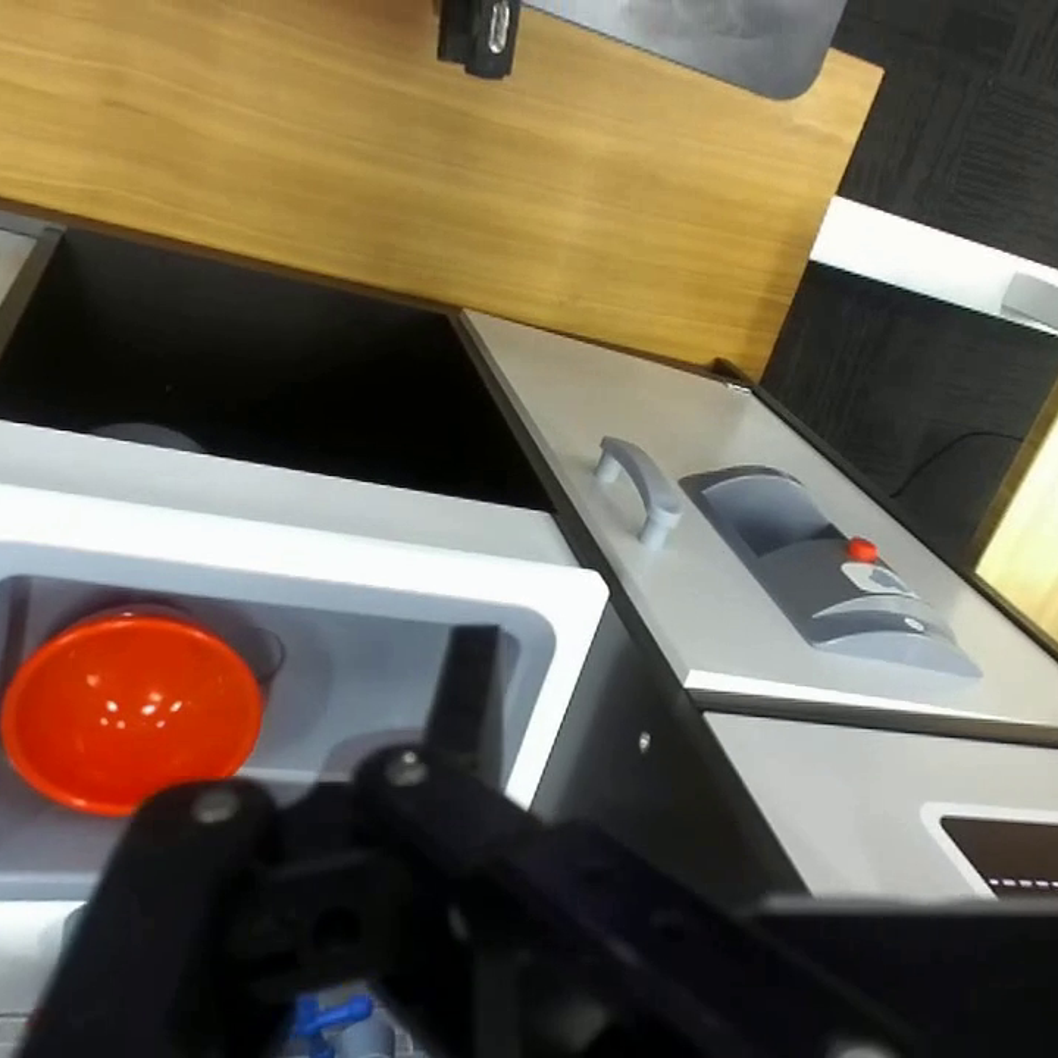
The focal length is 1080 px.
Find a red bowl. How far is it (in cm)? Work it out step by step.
Location: (134, 695)
Opposite edges: (8, 755), (244, 664)
Size in pixels = √((244 - 8)² + (755 - 664)²) = 253 px
Real size ≈ 10.4 cm
Depth = focal length · real size / size in pixels = 1080 · 10.4 / 253 = 44.4 cm
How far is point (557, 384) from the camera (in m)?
0.698
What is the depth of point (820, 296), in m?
1.119
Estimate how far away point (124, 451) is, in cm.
45.3
